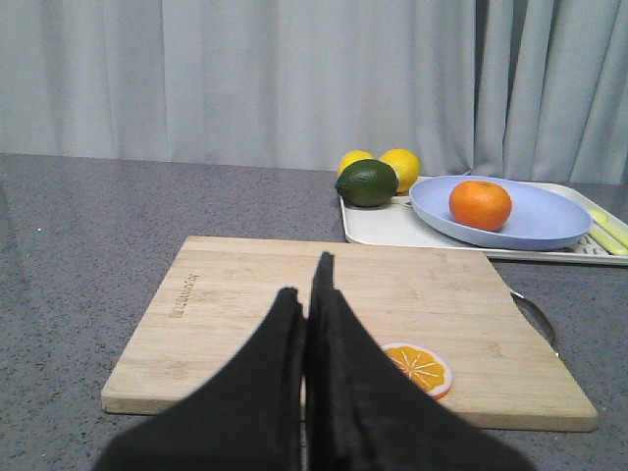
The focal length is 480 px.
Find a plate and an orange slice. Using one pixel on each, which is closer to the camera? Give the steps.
Plate: at (546, 221), depth ≈ 65.8 cm
Orange slice: at (426, 368), depth ≈ 35.0 cm
Depths: 35.0 < 65.8
Closer: orange slice
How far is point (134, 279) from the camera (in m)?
0.48
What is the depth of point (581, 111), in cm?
81.9
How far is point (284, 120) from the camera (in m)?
0.82
